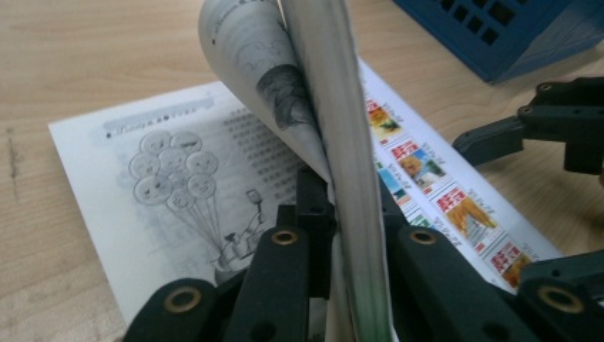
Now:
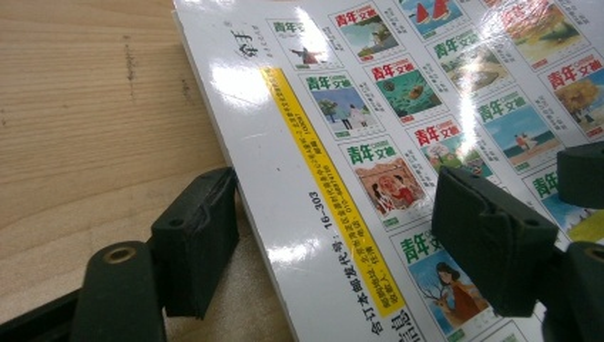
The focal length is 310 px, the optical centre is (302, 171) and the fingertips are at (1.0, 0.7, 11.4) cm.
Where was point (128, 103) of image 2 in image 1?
[11, 203]
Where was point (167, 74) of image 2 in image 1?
[55, 166]
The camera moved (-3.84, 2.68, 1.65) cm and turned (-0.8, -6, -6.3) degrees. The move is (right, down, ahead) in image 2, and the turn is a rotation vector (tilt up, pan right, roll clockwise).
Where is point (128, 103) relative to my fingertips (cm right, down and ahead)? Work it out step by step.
Match in image 1: (11, 203)
Lens distortion: small
Without the rotation = (11, 203) rotated by (0.8, 6, 6.3) degrees = (66, 168)
Disparity in y = 168 - 103 = 65 px
Pixels from centre = 168 - 171 = -3 px
Depth = (focal length * move down - pixels from centre * move ahead) / disparity = (310 * 2.68 - (-3) * 1.65) / 65 = (830.8 - (-4.95)) / 65 = 835.75 / 65 = 12.9 cm
Right of the camera = (x - centre x) * depth / focal length = (128 - 302) * 12.9 / 310 = -7.2 cm
Down from the camera = (y - centre y) * depth / focal length = (103 - 171) * 12.9 / 310 = -2.8 cm
From the fingertips = (right, down, depth) - fingertips = (-7.2, -2.8, 12.9) - (1.0, 0.7, 11.4) = (-8.2, -3.5, 1.5) cm
Would closing now pinch that exact spot? no
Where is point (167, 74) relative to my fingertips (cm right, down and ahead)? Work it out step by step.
Match in image 1: (55, 166)
Lens distortion: small
Without the rotation = (55, 166) rotated by (0.8, 6, 6.3) degrees = (106, 139)
Disparity in y = 139 - 74 = 65 px
Pixels from centre = 139 - 171 = -32 px
Depth = (focal length * move down - pixels from centre * move ahead) / disparity = (310 * 2.68 - (-32) * 1.65) / 65 = (830.8 - (-52.8)) / 65 = 883.6 / 65 = 13.6 cm
Right of the camera = (x - centre x) * depth / focal length = (167 - 302) * 13.6 / 310 = -5.9 cm
Down from the camera = (y - centre y) * depth / focal length = (74 - 171) * 13.6 / 310 = -4.3 cm
From the fingertips = (right, down, depth) - fingertips = (-5.9, -4.3, 13.6) - (1.0, 0.7, 11.4) = (-6.9, -5.0, 2.2) cm
Would closing now pinch that exact spot? no
